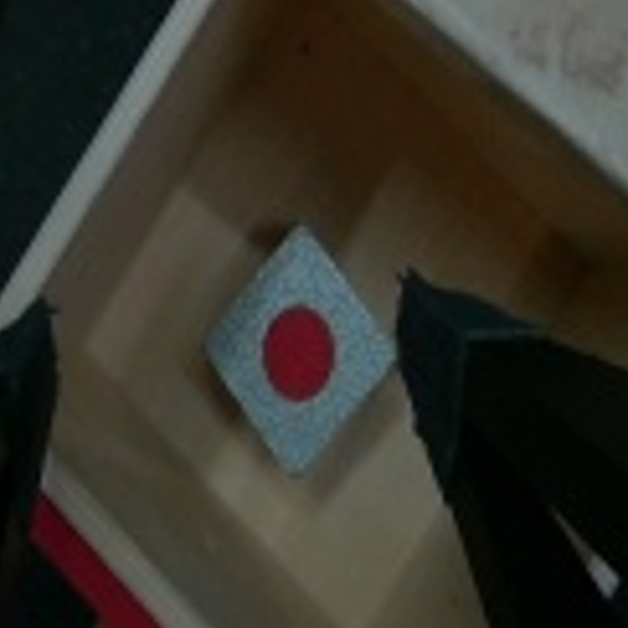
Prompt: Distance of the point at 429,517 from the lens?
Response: It's about 23.7 cm away.

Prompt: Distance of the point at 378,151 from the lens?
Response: It's about 24.0 cm away.

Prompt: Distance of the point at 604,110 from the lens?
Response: It's about 14.5 cm away.

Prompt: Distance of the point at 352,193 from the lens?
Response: It's about 23.9 cm away.

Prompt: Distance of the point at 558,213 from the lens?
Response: It's about 22.5 cm away.

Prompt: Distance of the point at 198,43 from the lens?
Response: It's about 16.1 cm away.

